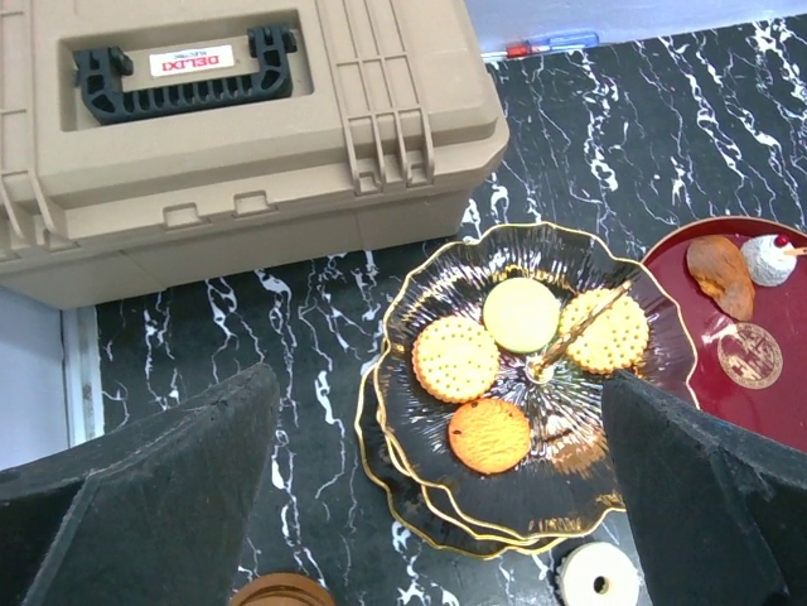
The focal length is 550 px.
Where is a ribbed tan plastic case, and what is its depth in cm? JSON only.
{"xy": [83, 211], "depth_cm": 37.0}
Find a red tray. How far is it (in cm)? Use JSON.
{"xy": [800, 365], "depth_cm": 57.2}
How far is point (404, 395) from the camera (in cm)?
29.1
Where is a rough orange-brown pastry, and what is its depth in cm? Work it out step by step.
Pixel: (718, 268)
Edge pixels: (706, 236), (735, 318)
Apparent size = √((735 − 706)² + (318 − 236)²) = 87 px
Real size ≈ 9.4 cm
Depth = focal length × real size ÷ apparent size = 550 × 9.4 ÷ 87 = 59.4 cm
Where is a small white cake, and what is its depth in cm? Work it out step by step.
Pixel: (769, 264)
Edge pixels: (763, 237), (780, 284)
Apparent size = √((780 − 763)² + (284 − 237)²) = 50 px
Real size ≈ 5.4 cm
Depth = focal length × real size ÷ apparent size = 550 × 5.4 ÷ 50 = 59.4 cm
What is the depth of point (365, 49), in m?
0.40
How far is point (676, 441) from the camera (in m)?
0.10
